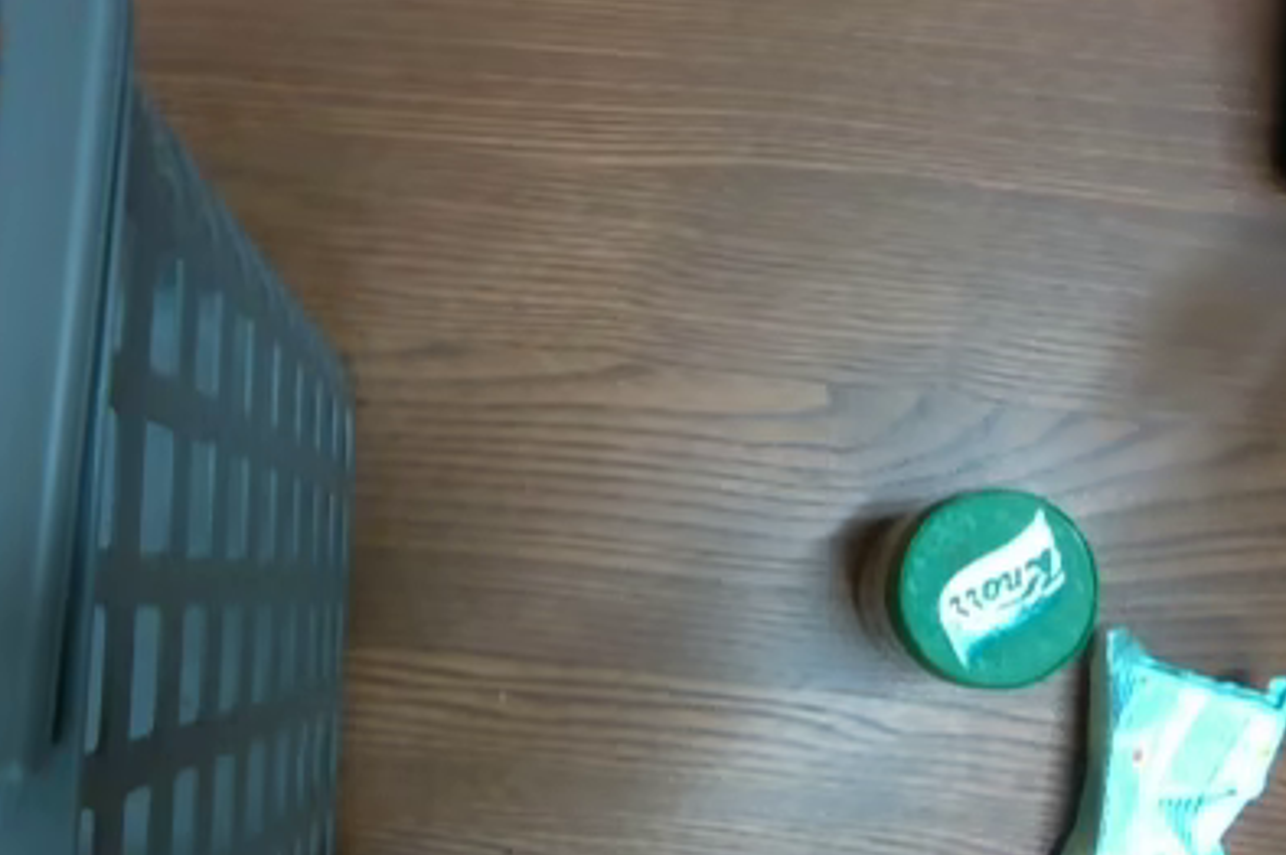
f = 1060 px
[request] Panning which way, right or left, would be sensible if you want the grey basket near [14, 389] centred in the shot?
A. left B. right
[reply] A. left
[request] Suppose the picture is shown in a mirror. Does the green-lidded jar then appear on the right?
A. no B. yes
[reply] A. no
